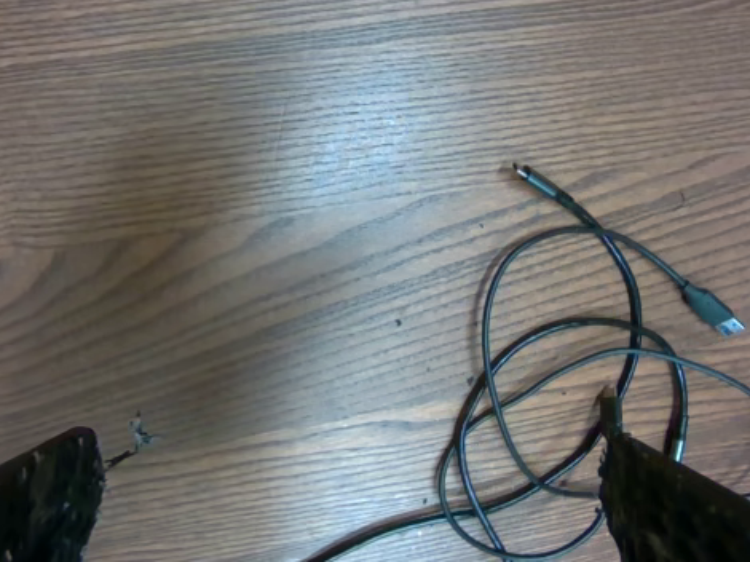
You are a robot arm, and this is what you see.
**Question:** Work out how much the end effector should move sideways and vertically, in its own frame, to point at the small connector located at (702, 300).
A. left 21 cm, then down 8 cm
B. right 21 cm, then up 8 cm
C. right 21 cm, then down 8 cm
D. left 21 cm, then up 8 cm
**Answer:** C.

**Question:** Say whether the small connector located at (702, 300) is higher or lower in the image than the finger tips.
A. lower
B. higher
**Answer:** B.

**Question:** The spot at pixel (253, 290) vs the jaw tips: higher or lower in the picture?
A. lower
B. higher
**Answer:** B.

